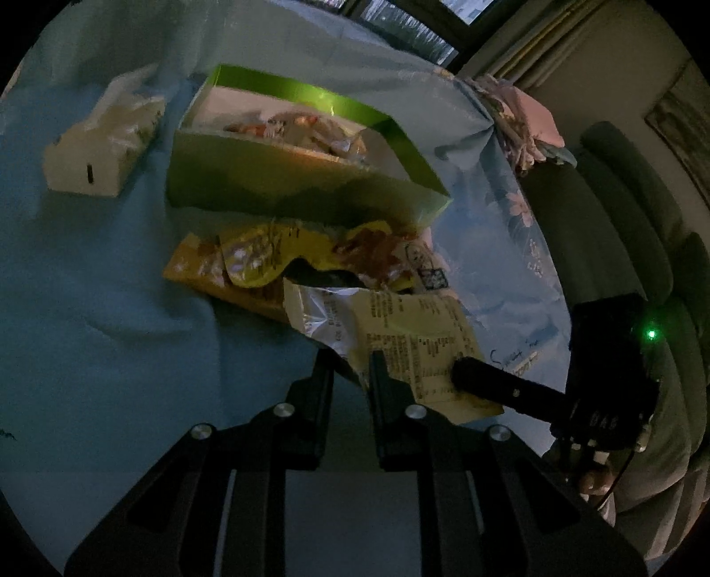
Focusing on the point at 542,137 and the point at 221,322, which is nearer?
the point at 221,322

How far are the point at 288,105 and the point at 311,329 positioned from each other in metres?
0.33

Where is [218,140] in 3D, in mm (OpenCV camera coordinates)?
(-93, -103, 147)

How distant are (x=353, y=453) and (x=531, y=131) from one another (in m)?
0.86

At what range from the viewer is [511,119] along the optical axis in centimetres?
58.0

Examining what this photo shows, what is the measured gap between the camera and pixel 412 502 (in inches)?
5.76

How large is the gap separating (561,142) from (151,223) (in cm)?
110.0

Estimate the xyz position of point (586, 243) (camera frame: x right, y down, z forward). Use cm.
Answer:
(71.9, -15.1, 60.4)

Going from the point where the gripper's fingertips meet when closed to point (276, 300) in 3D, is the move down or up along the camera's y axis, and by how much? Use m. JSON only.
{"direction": "up", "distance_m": 0.029}

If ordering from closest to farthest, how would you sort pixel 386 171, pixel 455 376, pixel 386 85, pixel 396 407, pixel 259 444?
pixel 259 444, pixel 396 407, pixel 455 376, pixel 386 171, pixel 386 85

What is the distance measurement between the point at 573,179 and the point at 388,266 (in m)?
0.91

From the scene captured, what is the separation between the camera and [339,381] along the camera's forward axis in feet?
0.58

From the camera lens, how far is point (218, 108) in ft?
0.85

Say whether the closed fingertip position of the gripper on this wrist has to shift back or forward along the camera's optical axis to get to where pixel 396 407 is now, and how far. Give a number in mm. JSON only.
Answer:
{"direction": "back", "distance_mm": 45}

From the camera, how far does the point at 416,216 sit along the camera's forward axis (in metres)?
0.28

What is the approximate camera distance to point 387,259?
9.56 inches

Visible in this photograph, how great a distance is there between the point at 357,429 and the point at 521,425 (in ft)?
0.72

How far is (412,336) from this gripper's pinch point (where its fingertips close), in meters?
0.04

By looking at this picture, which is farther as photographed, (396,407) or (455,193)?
(455,193)

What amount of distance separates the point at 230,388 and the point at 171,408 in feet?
0.13

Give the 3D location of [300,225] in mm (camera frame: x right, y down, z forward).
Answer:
(-49, -60, 237)

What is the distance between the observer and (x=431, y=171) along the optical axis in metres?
0.29

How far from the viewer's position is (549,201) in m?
0.69

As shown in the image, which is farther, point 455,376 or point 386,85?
point 386,85

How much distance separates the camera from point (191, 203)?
0.18 meters

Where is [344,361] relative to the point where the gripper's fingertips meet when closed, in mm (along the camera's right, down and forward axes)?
(-5, -3, -8)

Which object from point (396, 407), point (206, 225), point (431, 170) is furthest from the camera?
point (431, 170)
